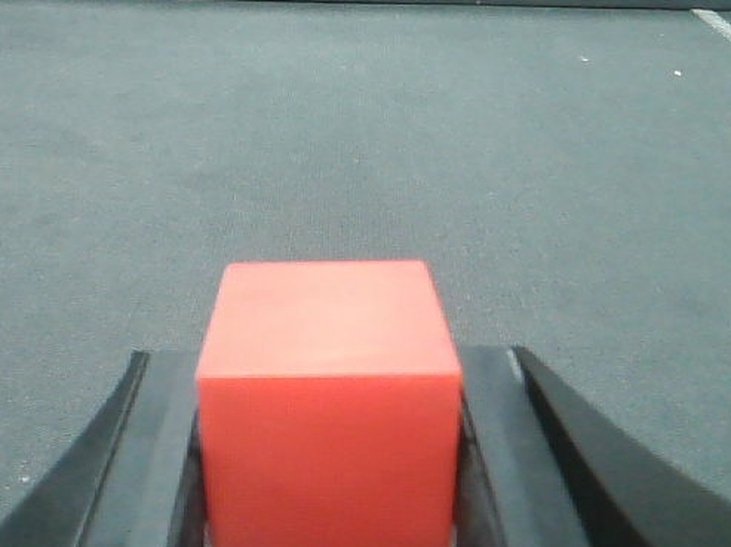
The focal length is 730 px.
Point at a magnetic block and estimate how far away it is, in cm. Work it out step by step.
Location: (328, 418)
Endpoints: (199, 419), (462, 416)
Apparent size = sqrt((462 - 199)^2 + (419 - 416)^2) = 263 px
True size: about 3.6 cm
Distance = focal length * true size / apparent size = 730 * 3.6 / 263 = 10.0 cm
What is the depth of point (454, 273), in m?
0.491
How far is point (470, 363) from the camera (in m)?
0.117
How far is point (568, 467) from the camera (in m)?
0.083
